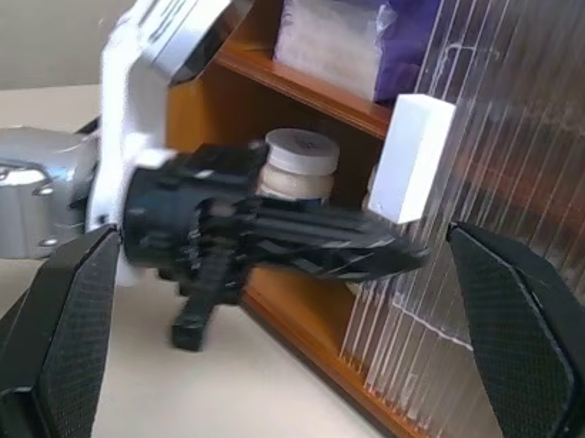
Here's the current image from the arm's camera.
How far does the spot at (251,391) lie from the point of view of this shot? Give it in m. About 0.335 m.
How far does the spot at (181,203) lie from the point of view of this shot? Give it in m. About 0.204 m.
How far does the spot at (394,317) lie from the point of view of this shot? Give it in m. About 0.296 m.
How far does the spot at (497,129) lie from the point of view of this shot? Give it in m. About 0.233 m.
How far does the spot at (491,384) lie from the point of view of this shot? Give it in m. About 0.094 m.
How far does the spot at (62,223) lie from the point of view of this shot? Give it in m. About 0.219 m.
